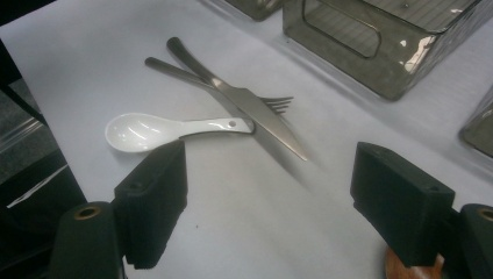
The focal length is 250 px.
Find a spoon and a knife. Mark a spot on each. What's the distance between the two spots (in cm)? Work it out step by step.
Spoon: pixel (137, 131), depth ~ 23.4 cm
Knife: pixel (242, 97), depth ~ 23.8 cm
Gap across the image ~ 10.2 cm
Depth gap = 23.8 - 23.4 = 0.4 cm
Total distance = sqrt(gap across the image**2 + depth gap**2) = sqrt(10.2**2 + 0.4**2) = 10.2 cm
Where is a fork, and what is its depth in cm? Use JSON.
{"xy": [278, 104], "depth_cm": 24.7}
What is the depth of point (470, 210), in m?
0.063
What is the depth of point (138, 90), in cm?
28.0
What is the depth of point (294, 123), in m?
0.236
